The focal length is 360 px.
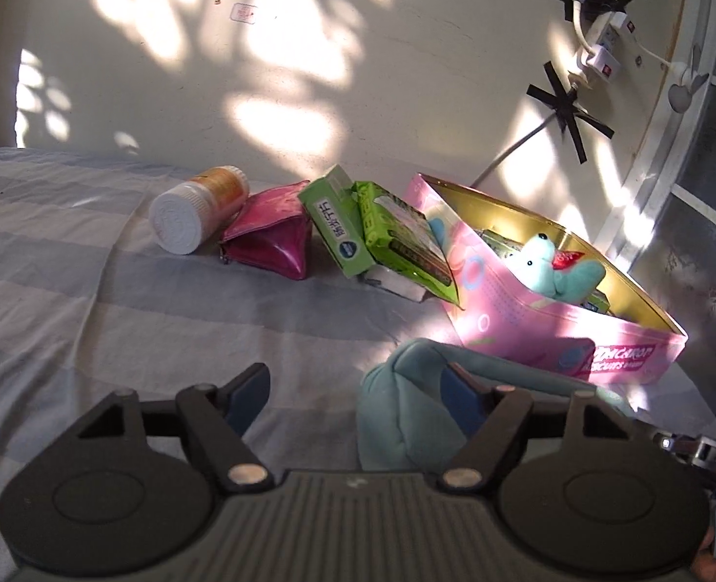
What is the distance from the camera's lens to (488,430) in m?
0.077

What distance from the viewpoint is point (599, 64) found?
37.0 cm

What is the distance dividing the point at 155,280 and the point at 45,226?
135 millimetres

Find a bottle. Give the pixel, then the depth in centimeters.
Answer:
(193,216), 23.8 centimeters

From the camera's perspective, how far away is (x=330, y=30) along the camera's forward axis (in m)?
0.363

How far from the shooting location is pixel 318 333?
0.234 metres

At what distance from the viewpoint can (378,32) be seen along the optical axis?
373 millimetres

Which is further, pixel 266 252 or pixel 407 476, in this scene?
pixel 266 252

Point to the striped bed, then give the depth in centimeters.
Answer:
(119, 313), 18.6 centimeters

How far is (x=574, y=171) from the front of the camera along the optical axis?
1.809 feet

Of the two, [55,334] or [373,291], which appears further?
[373,291]

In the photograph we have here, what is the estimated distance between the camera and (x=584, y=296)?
298mm

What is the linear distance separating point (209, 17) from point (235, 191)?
0.255 m

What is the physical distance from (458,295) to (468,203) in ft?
0.833

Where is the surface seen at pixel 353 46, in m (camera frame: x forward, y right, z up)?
(0.381, -0.005, 0.303)

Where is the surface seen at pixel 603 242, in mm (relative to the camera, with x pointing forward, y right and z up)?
(640, 520, 101)

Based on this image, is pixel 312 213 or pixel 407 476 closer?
pixel 407 476

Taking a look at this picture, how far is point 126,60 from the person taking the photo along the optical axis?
32.0 cm

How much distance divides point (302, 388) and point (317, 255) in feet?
0.487
